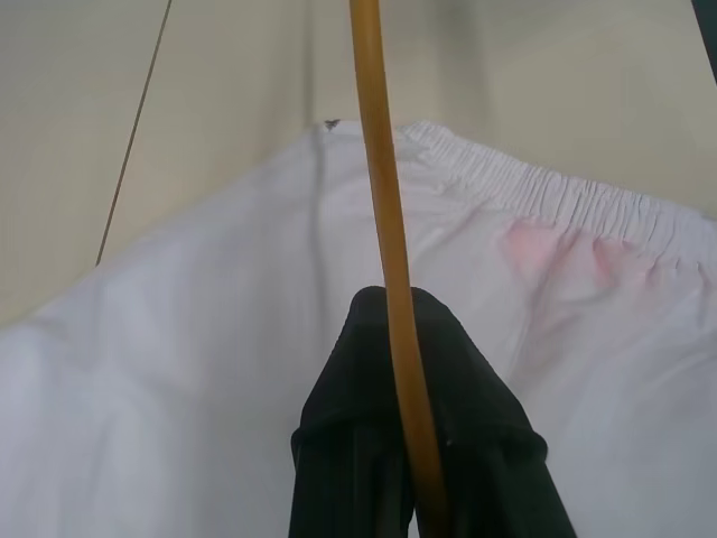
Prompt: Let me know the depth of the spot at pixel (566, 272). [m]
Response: That's 0.223 meters.

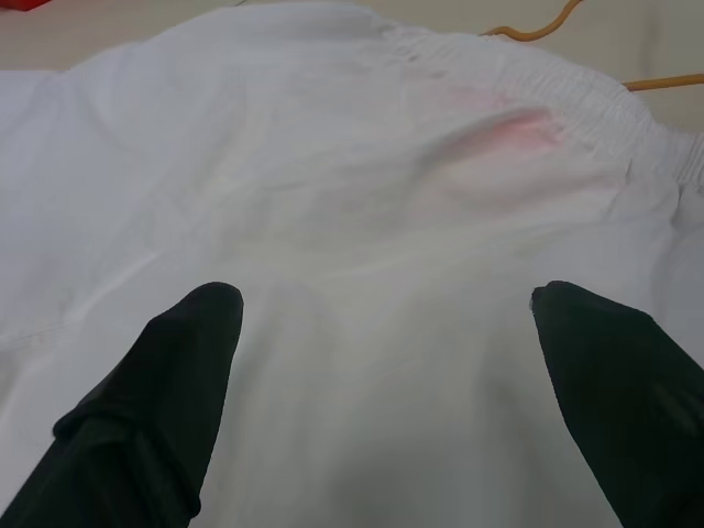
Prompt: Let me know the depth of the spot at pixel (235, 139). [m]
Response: That's 0.206 meters.

